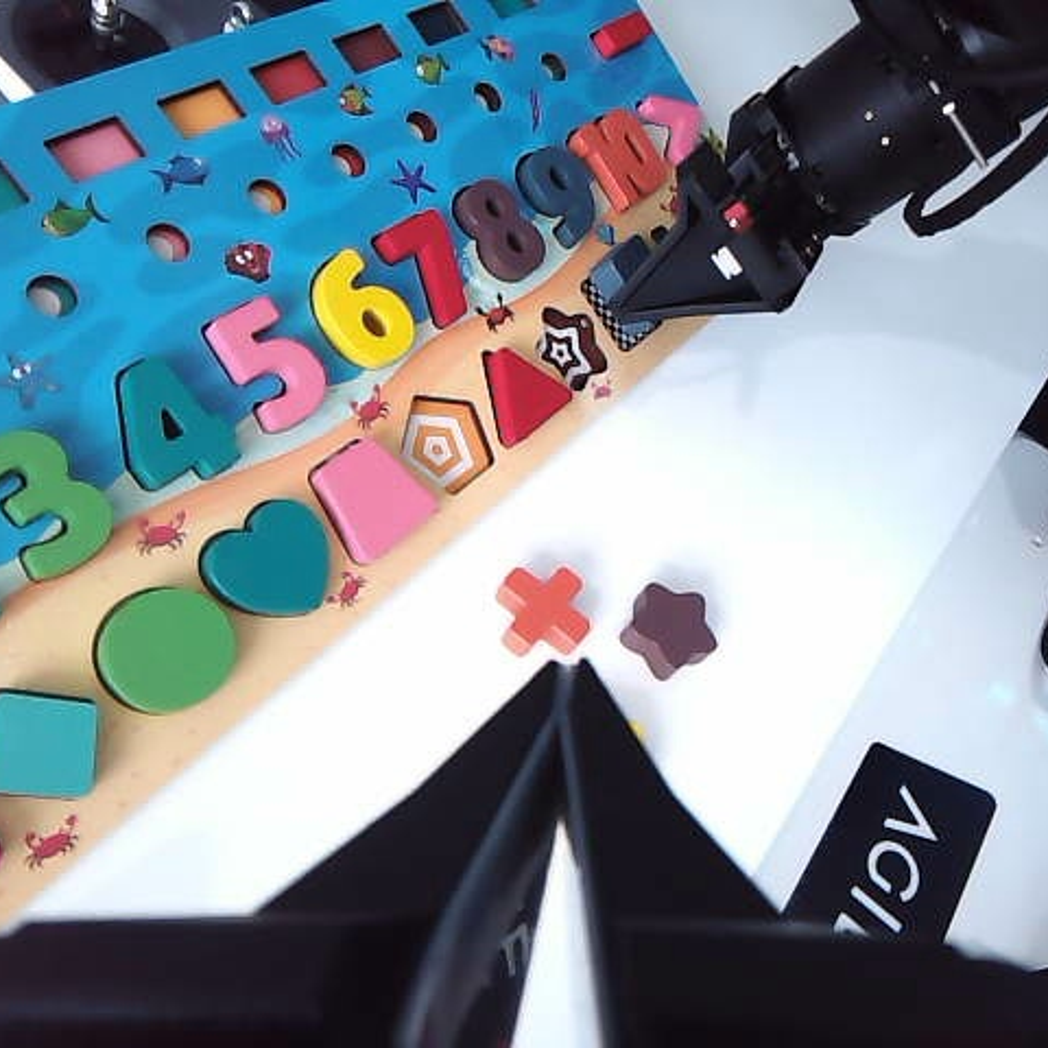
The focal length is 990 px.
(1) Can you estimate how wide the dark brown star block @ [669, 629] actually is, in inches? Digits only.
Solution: 1.5
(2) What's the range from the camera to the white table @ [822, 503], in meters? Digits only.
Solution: 0.500
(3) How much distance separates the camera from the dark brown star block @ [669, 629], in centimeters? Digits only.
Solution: 40.6
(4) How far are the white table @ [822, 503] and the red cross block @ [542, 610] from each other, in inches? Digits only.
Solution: 7.0
